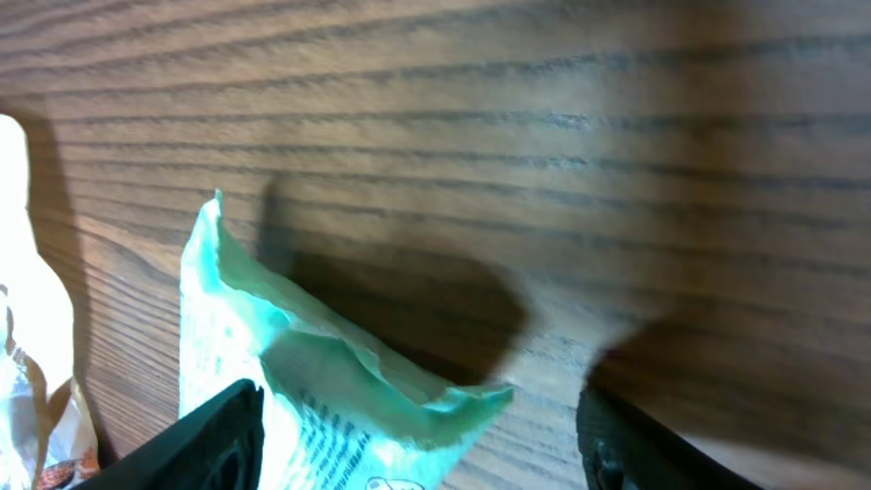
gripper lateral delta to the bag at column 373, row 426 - Left 0.4 inches
